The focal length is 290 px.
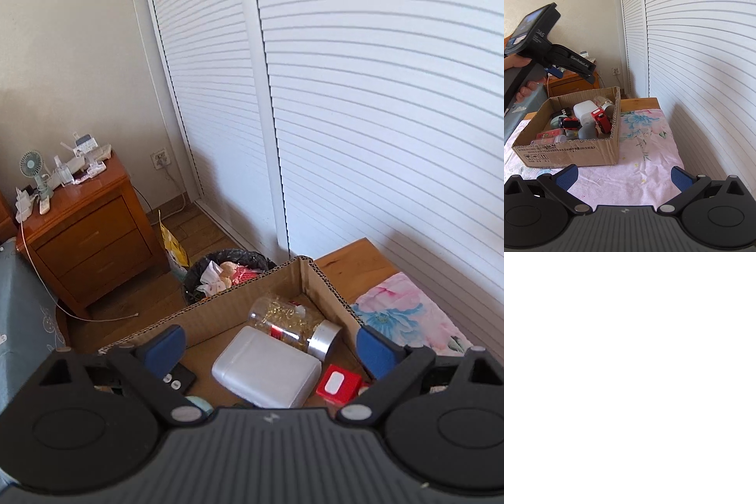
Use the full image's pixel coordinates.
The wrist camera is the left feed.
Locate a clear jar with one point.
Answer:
(293, 328)

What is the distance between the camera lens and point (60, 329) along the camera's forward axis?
841 mm

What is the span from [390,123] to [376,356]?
0.36 metres

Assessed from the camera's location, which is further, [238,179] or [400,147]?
[238,179]

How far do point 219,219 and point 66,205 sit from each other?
2.442 ft

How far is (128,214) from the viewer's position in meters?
0.96

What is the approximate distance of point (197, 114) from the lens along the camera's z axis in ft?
3.27

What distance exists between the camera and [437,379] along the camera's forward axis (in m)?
0.08

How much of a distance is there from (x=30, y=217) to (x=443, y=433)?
1.19 meters

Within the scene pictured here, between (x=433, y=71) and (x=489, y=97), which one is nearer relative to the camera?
(x=489, y=97)

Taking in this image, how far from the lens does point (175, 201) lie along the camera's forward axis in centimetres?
149.3

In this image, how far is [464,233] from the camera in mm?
327

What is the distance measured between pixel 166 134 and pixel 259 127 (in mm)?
778

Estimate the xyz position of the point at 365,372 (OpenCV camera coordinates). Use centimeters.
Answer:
(11.0, 11.9, 24.9)

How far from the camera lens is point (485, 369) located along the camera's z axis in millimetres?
65

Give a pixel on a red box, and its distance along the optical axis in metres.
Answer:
[338,385], 0.204 metres

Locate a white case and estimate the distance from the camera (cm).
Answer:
(267,368), 23.9 cm

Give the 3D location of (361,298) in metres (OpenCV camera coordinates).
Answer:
(0.134, 0.057, 0.332)

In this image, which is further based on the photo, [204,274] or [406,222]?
[204,274]

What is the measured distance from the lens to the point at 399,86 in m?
0.30
